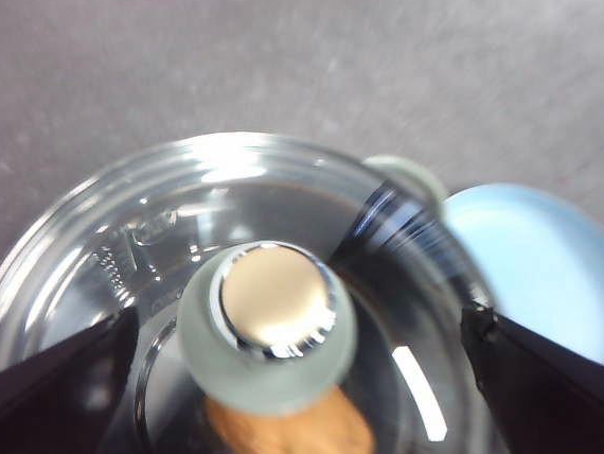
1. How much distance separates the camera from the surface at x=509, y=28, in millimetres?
621
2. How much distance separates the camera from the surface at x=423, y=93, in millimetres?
533
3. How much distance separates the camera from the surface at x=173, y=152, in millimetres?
270
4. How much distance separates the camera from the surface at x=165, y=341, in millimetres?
319
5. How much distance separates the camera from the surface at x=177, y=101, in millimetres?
475
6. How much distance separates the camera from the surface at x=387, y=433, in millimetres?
285
